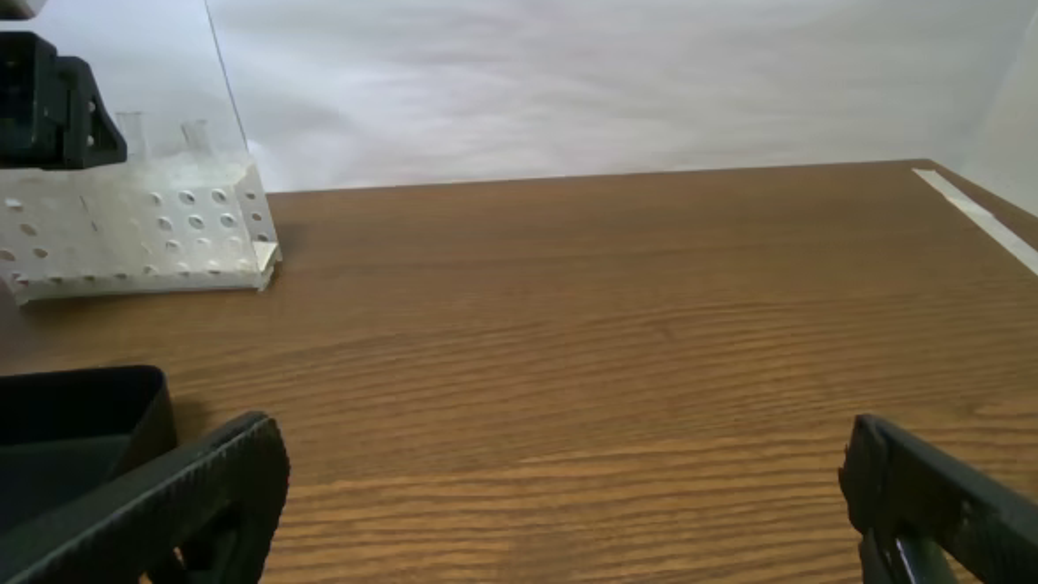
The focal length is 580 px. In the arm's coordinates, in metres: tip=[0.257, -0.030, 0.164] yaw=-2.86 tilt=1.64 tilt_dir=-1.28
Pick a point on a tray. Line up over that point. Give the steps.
Tray: pixel (80, 411)
Spot straight below the gripper: below the picture
Gap right in the picture ≈ -0.271 m
Gap up in the picture ≈ 0.139 m
Picture right, in the arm's axes = (cos(yaw), sin(yaw)) = (cos(-2.86), sin(-2.86)) = (-0.961, -0.278)
Picture up, in the arm's axes = (-sin(yaw), cos(yaw)) = (0.278, -0.961)
Move = gap right × picture right + gap up × picture up = -0.271 × (-0.961, -0.278) + 0.139 × (0.278, -0.961) = (0.299, -0.058) m
Target = tip + move = (0.257, -0.030) + (0.299, -0.058) = (0.556, -0.088) m
Distance to move = √(0.299² + (-0.058)²) = 0.305 m
Lined up before moving (within 0.02 m)? 0.305 ≥ 0.02, so no
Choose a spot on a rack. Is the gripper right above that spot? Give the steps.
Rack: pixel (143, 223)
Spot straight below the gripper: below the picture
Gap right in the picture ≈ -0.321 m
Gap up in the picture ≈ 0.278 m
Picture right, in the arm's axes = (cos(yaw), sin(yaw)) = (cos(-2.86), sin(-2.86)) = (-0.961, -0.278)
Picture up, in the arm's axes = (-sin(yaw), cos(yaw)) = (0.278, -0.961)
Move = gap right × picture right + gap up × picture up = -0.321 × (-0.961, -0.278) + 0.278 × (0.278, -0.961) = (0.386, -0.178) m
Target = tip + move = (0.257, -0.030) + (0.386, -0.178) = (0.643, -0.208) m
Distance to move = √(0.386² + (-0.178)²) = 0.425 m
Lined up (within 0.02 m)? 0.425 ≥ 0.02, so no
